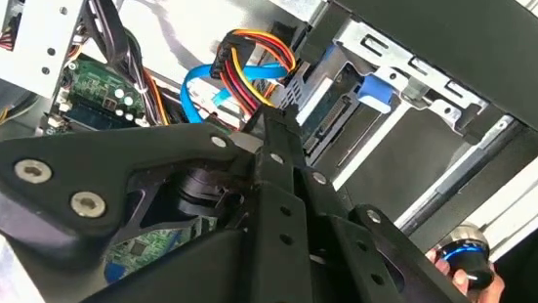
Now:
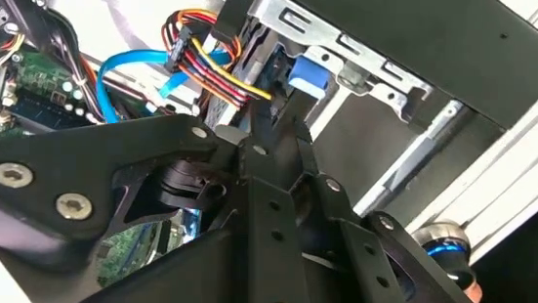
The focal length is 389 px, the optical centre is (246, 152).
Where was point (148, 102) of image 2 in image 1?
[201, 109]
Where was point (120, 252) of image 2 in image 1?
[155, 251]
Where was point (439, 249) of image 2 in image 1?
[460, 250]
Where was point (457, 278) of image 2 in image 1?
[476, 277]
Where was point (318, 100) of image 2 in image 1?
[381, 113]
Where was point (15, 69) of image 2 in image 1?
[70, 77]
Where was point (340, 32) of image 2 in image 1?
[412, 56]
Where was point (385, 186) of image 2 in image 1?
[436, 190]
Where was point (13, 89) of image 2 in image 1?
[66, 95]
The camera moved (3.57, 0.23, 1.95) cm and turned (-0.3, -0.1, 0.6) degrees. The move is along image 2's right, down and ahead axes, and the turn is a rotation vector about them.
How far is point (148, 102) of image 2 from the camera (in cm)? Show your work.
In image 1: (201, 109)
Lens distortion: small
With the camera's turn undone = (201, 109) rotated by (0.3, 0.1, -0.6) degrees = (201, 107)
Disparity in x = 201 - 148 = 53 px
Pixels from centre = 201 - 246 = -45 px
Depth = (focal length * move right - pixels from centre * move ahead) / disparity = (389 * 3.57 - (-45) * 1.95) / 53 = (1388.73 - (-87.75)) / 53 = 1476.48 / 53 = 27.9 cm
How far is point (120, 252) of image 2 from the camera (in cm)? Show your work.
In image 1: (155, 251)
Lens distortion: small
With the camera's turn undone = (155, 251) rotated by (0.3, 0.1, -0.6) degrees = (157, 250)
Disparity in x = 157 - 120 = 37 px
Pixels from centre = 157 - 246 = -89 px
Depth = (focal length * move right - pixels from centre * move ahead) / disparity = (389 * 3.57 - (-89) * 1.95) / 37 = (1388.73 - (-173.55)) / 37 = 1562.28 / 37 = 42.2 cm
